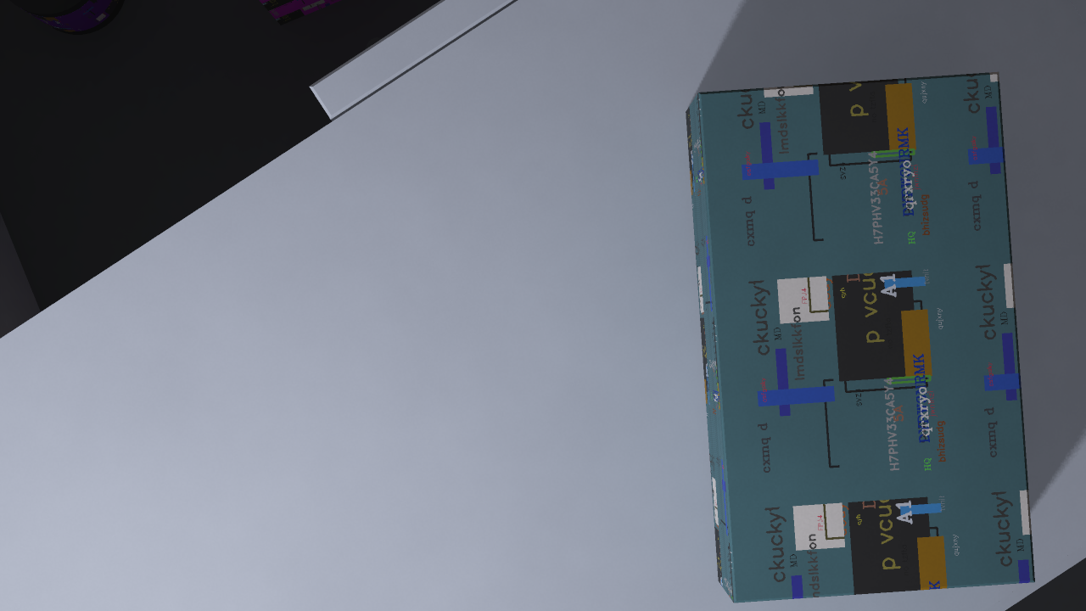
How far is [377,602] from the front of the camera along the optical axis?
771 mm

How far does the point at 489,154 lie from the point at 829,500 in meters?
0.173

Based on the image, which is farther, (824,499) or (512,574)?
(512,574)

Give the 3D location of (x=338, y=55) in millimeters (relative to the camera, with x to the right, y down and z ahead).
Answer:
(-128, -157, 1380)

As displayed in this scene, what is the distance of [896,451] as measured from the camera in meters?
0.708

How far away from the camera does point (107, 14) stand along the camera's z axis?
53.57 inches

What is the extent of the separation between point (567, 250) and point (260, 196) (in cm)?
10.9

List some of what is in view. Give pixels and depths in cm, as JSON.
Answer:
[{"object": "box", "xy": [859, 338], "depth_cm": 70.8}]

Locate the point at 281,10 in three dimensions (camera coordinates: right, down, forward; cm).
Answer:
(-15.8, -17.9, 133.3)

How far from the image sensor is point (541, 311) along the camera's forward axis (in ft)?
2.535

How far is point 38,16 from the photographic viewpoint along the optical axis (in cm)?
130.6

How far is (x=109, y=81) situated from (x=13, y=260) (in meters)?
0.127

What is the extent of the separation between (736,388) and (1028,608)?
2.392ft

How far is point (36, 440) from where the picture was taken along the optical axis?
0.772m

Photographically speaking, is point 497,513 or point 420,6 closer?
point 497,513

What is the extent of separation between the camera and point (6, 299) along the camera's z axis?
1.299m

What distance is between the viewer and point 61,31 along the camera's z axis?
1.379 metres

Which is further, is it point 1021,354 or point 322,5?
point 322,5
